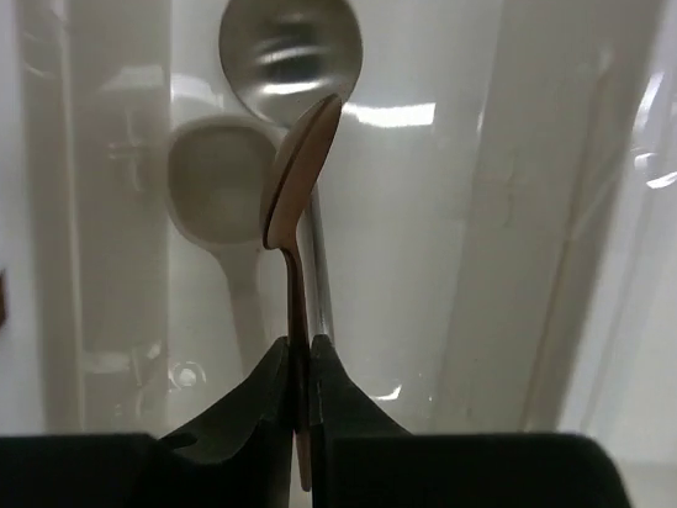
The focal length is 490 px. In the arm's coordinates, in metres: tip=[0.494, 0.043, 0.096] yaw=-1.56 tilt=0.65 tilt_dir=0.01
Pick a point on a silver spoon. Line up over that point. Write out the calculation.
Silver spoon: pixel (291, 40)
Spot straight below the gripper: (309, 301)
Error right in the picture ≈ -0.004 m
Error up in the picture ≈ 0.095 m
Picture right, in the arm's axes = (cos(yaw), sin(yaw)) = (cos(-1.56), sin(-1.56)) = (0.011, -1.000)
Picture up, in the arm's axes = (-sin(yaw), cos(yaw)) = (1.000, 0.011)
Move = error right × picture right + error up × picture up = -0.004 × (0.011, -1.000) + 0.095 × (1.000, 0.011) = (0.095, 0.005) m
New position = tip + move = (0.494, 0.043) + (0.095, 0.005) = (0.589, 0.048) m
Distance to move = √(0.095² + 0.005²) = 0.095 m
Already lined up (within 0.02 m)? 0.095 ≥ 0.02, so no
